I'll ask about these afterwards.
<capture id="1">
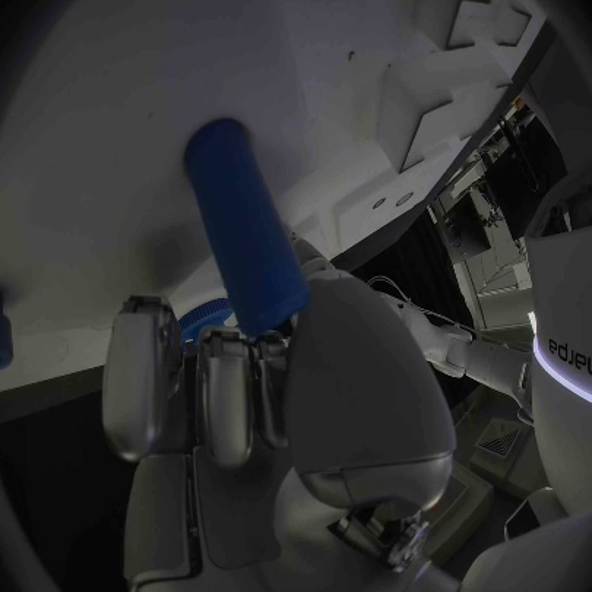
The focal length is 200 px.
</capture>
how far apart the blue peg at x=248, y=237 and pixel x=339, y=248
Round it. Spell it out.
ten inches
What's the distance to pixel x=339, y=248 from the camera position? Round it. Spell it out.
ten inches
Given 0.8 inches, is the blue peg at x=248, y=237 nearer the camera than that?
no
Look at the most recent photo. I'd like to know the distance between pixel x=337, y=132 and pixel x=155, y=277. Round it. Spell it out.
four inches
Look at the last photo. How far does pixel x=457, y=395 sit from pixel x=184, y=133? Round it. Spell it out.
seventy-three inches
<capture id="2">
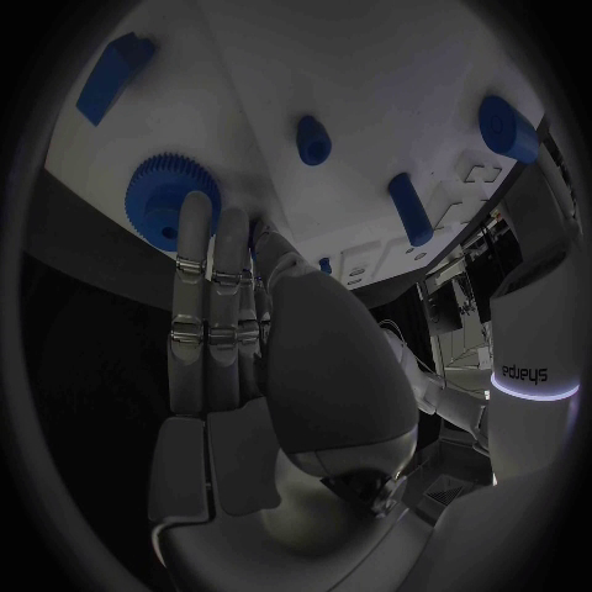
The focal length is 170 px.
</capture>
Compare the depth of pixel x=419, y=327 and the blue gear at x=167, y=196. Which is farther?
pixel x=419, y=327
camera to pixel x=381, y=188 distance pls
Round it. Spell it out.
four inches
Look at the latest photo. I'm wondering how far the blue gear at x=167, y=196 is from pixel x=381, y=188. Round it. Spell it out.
five inches
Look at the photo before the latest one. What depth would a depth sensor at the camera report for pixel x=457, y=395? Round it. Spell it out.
forty-seven inches
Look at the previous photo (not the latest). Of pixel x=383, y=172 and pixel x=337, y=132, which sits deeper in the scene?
pixel x=383, y=172
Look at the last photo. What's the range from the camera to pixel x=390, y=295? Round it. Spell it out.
twenty-one inches
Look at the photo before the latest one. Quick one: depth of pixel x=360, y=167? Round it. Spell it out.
four inches
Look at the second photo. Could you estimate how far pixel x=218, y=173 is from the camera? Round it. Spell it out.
three inches
